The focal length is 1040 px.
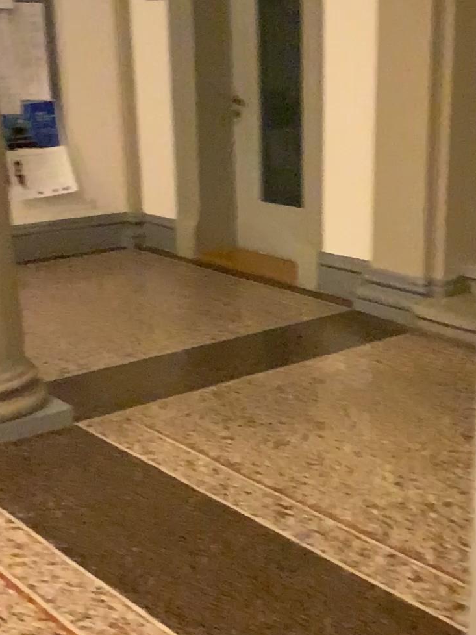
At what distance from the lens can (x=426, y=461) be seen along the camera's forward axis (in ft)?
11.2

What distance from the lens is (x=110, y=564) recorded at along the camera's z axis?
2.86 meters

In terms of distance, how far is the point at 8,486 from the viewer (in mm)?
3382

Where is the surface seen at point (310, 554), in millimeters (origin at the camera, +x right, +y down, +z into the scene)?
(201, 663, 2861)

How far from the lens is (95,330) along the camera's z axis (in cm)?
499

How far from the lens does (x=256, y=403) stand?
403 cm

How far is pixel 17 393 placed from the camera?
3.93m

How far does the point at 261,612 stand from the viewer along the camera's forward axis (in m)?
2.58

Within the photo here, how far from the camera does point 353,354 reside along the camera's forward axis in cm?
457

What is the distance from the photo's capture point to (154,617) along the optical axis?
2573 mm
